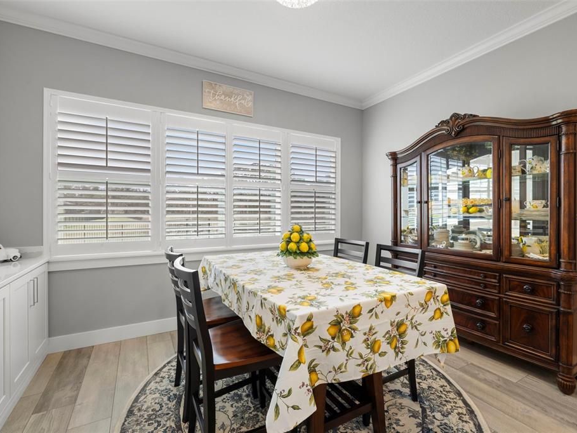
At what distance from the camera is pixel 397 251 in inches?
89.3

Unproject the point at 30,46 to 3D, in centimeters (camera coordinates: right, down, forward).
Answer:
(-209, -138, 243)

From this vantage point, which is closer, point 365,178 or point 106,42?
point 106,42

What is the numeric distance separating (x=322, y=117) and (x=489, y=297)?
8.87ft

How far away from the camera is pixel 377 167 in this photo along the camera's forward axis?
4.00 metres

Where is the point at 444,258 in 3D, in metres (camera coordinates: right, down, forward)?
(1.40, 0.37, 2.71)

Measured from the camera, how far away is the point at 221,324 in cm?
178

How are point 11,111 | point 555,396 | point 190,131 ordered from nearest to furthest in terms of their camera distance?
point 555,396 → point 11,111 → point 190,131

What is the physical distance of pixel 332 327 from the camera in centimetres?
118

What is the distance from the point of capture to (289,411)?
3.50 feet

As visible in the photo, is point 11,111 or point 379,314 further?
point 11,111

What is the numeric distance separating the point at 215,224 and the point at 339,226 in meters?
1.71

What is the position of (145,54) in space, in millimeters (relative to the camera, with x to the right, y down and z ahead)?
(-1355, -1526, 2828)

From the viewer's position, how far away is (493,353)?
100 inches

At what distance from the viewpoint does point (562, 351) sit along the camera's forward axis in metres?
2.00

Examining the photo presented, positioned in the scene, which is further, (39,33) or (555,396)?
(39,33)

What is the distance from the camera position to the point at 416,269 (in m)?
1.92

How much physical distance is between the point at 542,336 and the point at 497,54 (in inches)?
94.1

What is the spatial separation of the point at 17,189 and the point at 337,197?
328 cm

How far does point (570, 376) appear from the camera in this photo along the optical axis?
197 centimetres

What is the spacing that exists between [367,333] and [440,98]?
2925 millimetres

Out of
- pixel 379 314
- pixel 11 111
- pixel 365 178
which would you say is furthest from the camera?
pixel 365 178

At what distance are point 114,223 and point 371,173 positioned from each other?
3.11 m
